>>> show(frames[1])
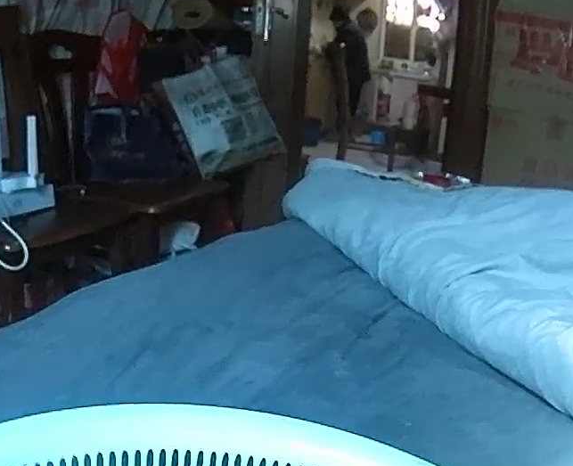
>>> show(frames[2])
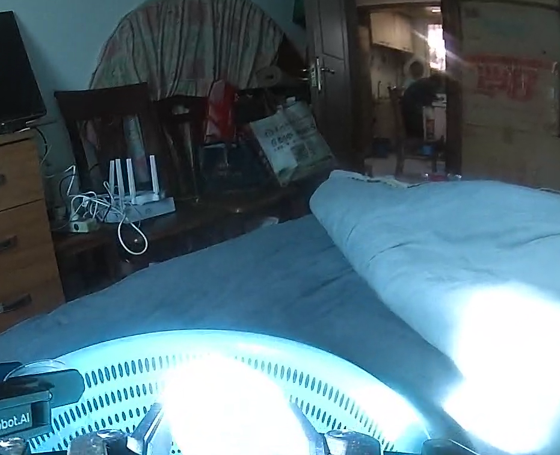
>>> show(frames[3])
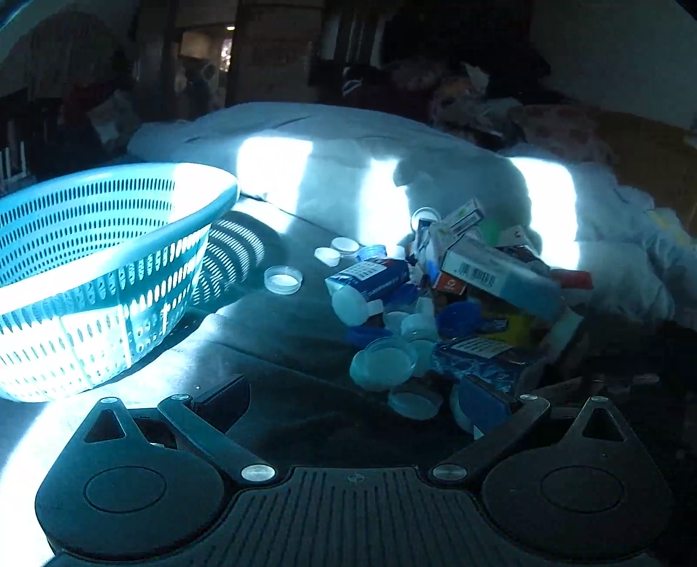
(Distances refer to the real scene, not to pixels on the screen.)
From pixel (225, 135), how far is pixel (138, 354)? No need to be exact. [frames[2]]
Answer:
177 cm
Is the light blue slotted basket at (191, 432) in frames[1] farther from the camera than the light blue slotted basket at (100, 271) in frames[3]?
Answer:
yes
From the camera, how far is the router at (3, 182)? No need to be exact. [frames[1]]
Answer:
143 cm
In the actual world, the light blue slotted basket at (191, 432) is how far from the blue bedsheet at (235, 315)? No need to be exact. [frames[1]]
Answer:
44 cm
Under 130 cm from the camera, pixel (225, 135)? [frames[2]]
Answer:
no
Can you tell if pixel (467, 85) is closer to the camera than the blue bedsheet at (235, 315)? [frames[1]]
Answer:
no
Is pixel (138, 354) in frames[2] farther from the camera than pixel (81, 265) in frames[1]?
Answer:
no
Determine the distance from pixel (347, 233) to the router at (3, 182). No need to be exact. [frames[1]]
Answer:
83 cm
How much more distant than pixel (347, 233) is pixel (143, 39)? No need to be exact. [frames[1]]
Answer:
99 cm
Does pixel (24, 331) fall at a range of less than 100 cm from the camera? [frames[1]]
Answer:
yes
